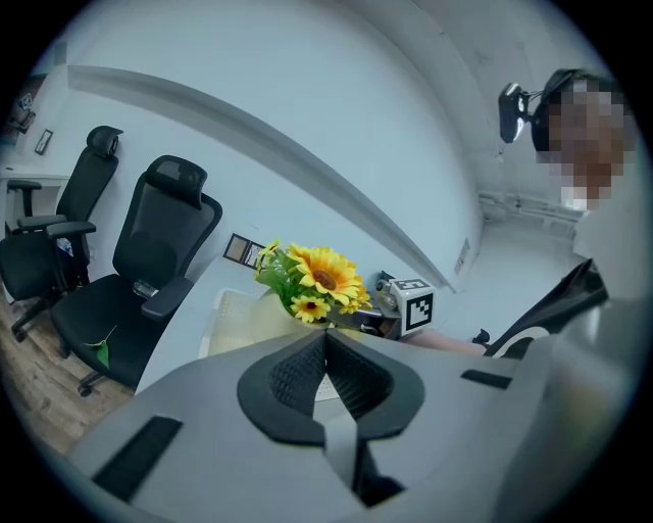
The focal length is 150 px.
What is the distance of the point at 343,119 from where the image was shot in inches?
28.04

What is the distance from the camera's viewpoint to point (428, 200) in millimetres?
1194

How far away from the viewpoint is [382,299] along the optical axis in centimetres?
23.7

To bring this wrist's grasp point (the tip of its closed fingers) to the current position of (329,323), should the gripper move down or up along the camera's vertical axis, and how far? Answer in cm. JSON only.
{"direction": "down", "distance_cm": 4.0}

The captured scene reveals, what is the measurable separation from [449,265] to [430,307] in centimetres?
213.3

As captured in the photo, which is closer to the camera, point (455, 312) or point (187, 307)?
point (187, 307)

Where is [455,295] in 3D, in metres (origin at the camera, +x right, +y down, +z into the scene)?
(2.355, 0.691, 2.263)

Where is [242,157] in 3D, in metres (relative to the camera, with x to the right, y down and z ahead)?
(-0.458, -0.549, 0.696)

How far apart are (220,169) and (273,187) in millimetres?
315

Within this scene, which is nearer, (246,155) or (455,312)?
(246,155)

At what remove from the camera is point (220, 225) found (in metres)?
0.752

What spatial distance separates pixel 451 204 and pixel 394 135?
1.106m

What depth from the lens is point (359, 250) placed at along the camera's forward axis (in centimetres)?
119.3

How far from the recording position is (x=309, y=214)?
0.949 m

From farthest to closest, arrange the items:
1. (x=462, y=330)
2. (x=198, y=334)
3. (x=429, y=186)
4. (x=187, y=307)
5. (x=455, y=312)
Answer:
(x=455, y=312) > (x=462, y=330) > (x=429, y=186) > (x=187, y=307) > (x=198, y=334)

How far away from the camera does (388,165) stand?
36.41 inches

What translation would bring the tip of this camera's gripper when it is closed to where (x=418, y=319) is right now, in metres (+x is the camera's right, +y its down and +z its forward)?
(0.133, 0.040, 0.093)

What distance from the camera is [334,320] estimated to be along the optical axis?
20.4 cm

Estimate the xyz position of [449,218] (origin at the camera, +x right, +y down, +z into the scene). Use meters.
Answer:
(1.405, -0.451, 1.443)

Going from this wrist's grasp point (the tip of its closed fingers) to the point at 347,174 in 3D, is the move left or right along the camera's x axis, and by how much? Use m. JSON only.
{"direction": "right", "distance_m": 0.117}

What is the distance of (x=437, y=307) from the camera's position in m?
2.100

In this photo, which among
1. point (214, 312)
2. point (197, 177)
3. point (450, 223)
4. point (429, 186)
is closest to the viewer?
point (214, 312)

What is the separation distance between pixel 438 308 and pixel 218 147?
3.186 m

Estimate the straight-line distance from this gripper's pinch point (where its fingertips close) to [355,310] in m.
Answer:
0.097

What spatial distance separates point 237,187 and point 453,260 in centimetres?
251.7

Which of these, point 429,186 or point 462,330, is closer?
point 429,186

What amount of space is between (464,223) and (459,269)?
2.460 ft
